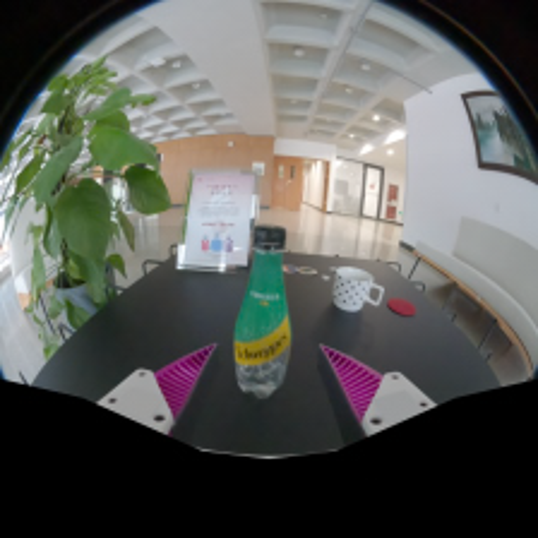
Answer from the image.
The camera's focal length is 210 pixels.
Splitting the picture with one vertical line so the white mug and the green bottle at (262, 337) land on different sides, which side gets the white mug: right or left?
right
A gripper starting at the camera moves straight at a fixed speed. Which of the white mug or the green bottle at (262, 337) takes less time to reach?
the green bottle
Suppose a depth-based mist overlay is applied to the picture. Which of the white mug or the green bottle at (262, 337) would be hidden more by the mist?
the white mug
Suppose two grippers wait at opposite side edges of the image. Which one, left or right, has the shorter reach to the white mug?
right
